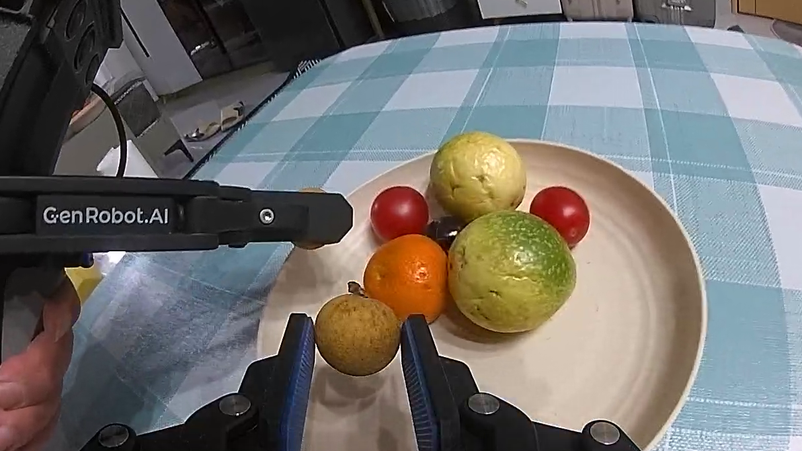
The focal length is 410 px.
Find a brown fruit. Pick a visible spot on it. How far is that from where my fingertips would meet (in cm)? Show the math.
Where the fingertips would meet: pixel (359, 341), depth ≈ 12.9 cm
Brown fruit: pixel (357, 331), depth ≈ 12.1 cm
Forward = object depth - fingertip depth = 12.1 - 12.9 = -0.8 cm
Right of the fingertips ≈ -0.1 cm
Down from the fingertips ≈ -0.5 cm
Straight-line distance = √(forward² + right² + down²) = √((-0.8)² + (-0.1)² + (-0.5)²) = 0.9 cm
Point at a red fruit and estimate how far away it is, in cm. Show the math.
Pixel: (401, 209)
Edges: (370, 218), (427, 206)
Span in pixels = √((427 - 370)² + (218 - 206)²) = 58 px
True span ≈ 3.1 cm
Depth = focal length · true span / span in pixels = 410 · 3.1 / 58 = 21.9 cm
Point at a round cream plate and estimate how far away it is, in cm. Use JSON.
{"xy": [618, 355], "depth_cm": 13.8}
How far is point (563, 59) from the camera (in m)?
0.337
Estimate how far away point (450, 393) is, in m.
0.081
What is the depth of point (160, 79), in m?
3.405
